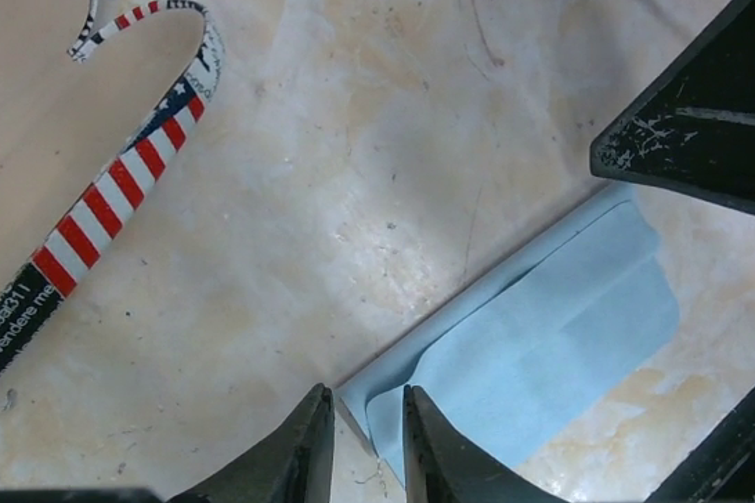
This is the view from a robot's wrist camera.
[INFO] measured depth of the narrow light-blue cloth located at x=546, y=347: 20.5 centimeters.
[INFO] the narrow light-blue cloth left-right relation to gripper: Right.
